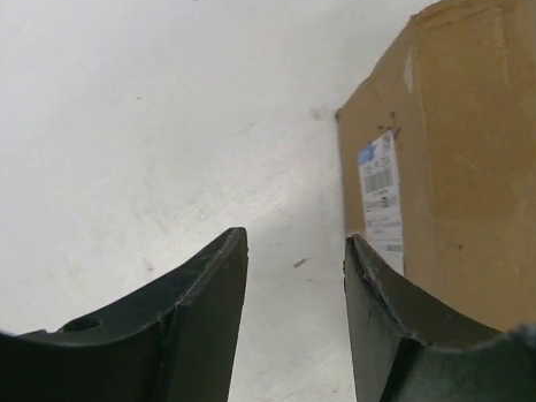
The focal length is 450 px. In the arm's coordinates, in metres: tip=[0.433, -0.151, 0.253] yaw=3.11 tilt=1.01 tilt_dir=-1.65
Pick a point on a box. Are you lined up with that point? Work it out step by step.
Box: at (519, 162)
Spot straight below the gripper: (288, 243)
Offset right in the image ≈ 0.097 m
Offset up in the image ≈ 0.035 m
Image right, in the arm's axes = (cos(yaw), sin(yaw)) = (cos(3.11), sin(3.11)) = (-1.000, 0.032)
Image up, in the arm's axes = (-sin(yaw), cos(yaw)) = (-0.032, -1.000)
Move = offset right × image right + offset up × image up = 0.097 × (-1.000, 0.032) + 0.035 × (-0.032, -1.000) = (-0.098, -0.032) m
Goal = tip + move = (0.433, -0.151) + (-0.098, -0.032) = (0.335, -0.183) m
Distance to move = √((-0.098)² + (-0.032)²) = 0.103 m
Lined up (within 0.02 m)? 0.103 ≥ 0.02, so no
